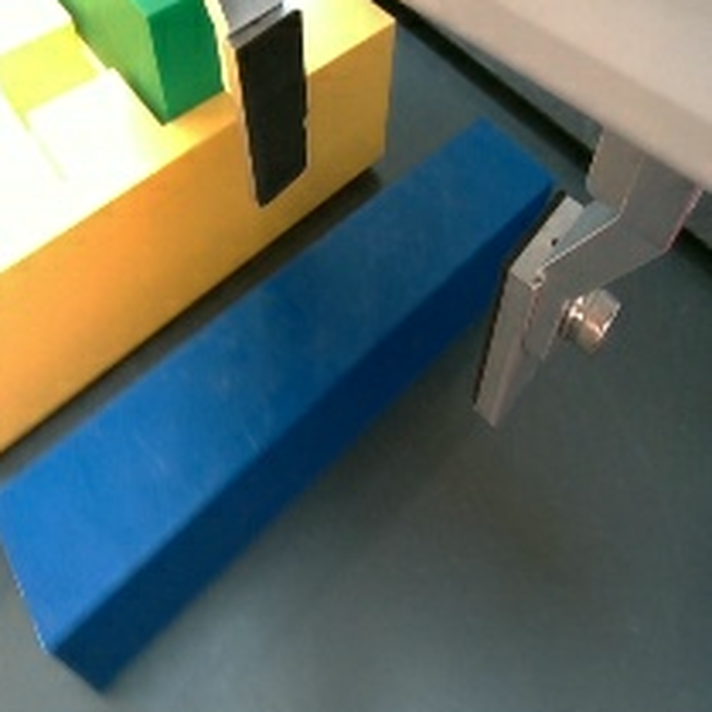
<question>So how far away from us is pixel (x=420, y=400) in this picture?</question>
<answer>19.9 centimetres</answer>
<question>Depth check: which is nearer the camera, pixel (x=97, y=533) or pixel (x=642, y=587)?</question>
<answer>pixel (x=97, y=533)</answer>
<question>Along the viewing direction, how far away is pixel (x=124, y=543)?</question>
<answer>13.0 centimetres</answer>
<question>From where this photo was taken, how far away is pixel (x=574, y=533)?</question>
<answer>17.8 centimetres</answer>
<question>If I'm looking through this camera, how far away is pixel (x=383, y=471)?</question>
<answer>18.4 centimetres</answer>
